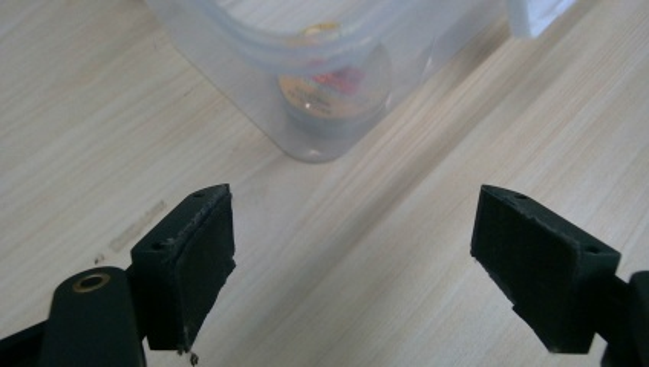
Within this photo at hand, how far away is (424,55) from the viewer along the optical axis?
0.233m

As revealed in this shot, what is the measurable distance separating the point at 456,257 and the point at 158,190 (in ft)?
0.593

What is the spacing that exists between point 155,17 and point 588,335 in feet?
1.011

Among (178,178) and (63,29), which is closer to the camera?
(178,178)

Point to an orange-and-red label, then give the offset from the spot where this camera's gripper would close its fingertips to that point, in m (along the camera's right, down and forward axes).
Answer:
(329, 87), offset (-0.006, -0.073, 0.112)

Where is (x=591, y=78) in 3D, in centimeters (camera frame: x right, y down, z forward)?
(17.9, -7.1, 22.1)

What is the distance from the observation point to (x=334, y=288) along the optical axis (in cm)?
18.1

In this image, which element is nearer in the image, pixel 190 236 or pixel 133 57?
pixel 190 236

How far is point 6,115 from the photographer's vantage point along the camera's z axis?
0.228 meters

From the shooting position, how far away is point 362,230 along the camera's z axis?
0.191 m

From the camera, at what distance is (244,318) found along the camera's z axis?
17.7 centimetres

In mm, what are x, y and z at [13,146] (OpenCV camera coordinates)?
(-207, -25, 219)

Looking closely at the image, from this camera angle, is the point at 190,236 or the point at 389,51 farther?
the point at 389,51

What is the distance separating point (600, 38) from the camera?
232mm

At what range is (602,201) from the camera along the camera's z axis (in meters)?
0.192

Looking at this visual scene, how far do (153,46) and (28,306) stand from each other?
18.5 cm

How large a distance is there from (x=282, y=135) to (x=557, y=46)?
202 millimetres

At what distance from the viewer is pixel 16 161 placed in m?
0.215
